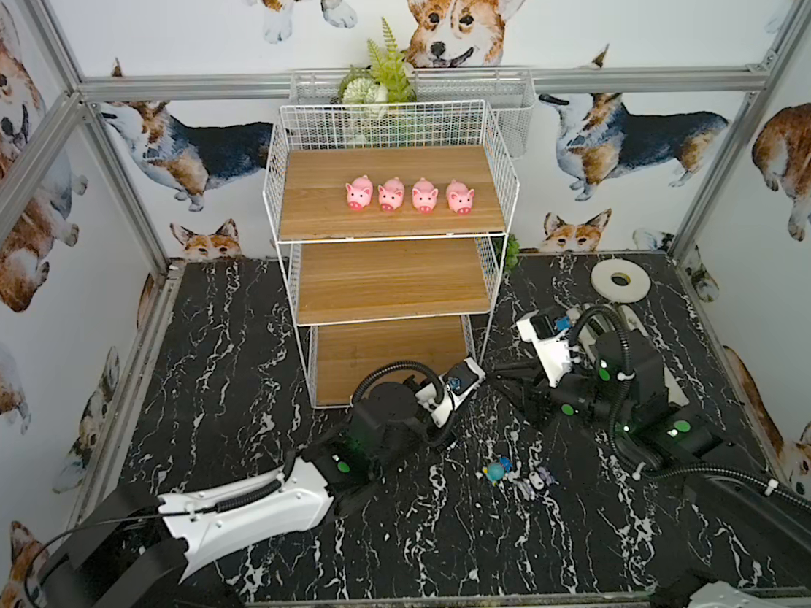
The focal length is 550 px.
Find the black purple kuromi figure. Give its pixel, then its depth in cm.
(539, 479), 87.9 cm
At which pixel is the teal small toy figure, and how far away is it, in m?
(495, 471), 0.899 m
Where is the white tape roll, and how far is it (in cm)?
(615, 278), 119.9 cm
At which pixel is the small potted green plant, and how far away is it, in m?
(513, 246), 1.053 m
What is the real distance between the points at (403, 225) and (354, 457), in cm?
29.3
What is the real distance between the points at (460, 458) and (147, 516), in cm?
57.2
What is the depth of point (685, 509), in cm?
87.9
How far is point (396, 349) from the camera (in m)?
1.056
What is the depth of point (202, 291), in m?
1.186
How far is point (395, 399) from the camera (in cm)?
61.6
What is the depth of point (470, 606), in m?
0.805
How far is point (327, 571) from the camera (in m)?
0.827
